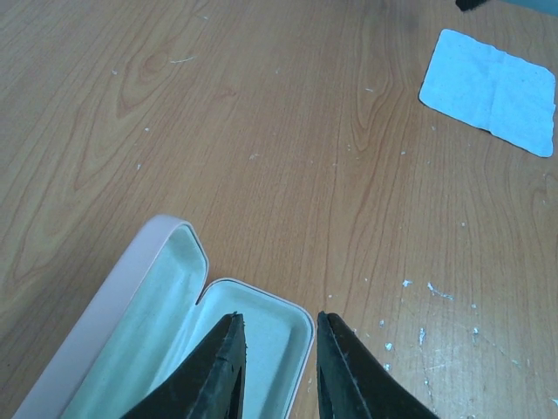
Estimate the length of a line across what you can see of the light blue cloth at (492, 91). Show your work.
Real size ≈ 13.3 cm
Edge pixels: (429, 65), (552, 116)
Apparent size = √((552 - 429)² + (116 - 65)²) = 133 px
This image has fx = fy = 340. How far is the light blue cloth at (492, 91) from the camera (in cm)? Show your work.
Distance from the camera = focal length · real size / apparent size = 340 · 13.3 / 133 = 34.0 cm
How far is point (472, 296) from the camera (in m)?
0.237
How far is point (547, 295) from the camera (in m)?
0.245
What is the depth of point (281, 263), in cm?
22.9
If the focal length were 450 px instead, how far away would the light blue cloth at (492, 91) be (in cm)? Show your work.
Distance from the camera = focal length · real size / apparent size = 450 · 13.3 / 133 = 45.0 cm
